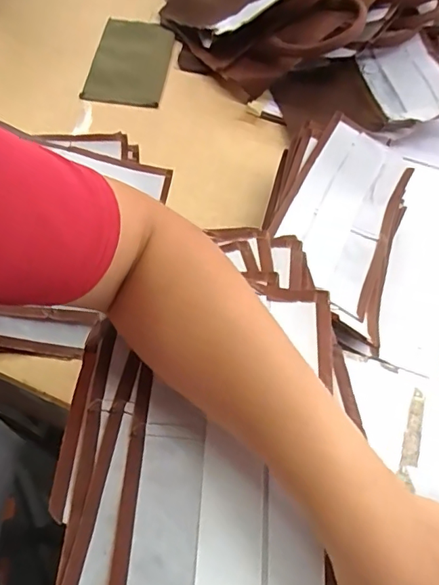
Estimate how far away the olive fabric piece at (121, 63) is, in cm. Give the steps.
Edge pixels: (138, 21), (117, 104)
Real size ~ 12.3 cm
Apparent size = sqrt((138 - 117)**2 + (104 - 21)**2) = 86 px
Focal length ~ 500 px
Depth = focal length * real size / apparent size = 500 * 12.3 / 86 = 71.5 cm
